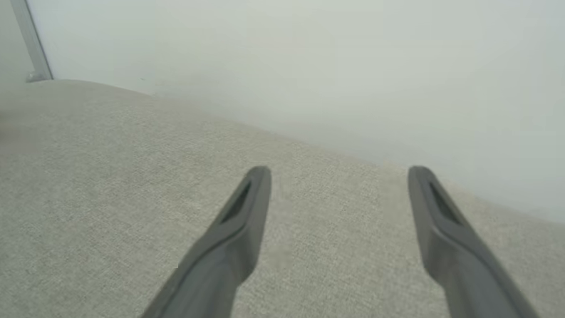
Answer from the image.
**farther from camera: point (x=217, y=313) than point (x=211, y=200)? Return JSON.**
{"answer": false}

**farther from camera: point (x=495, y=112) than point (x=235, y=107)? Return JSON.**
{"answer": false}

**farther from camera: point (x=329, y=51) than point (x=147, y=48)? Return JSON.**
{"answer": false}

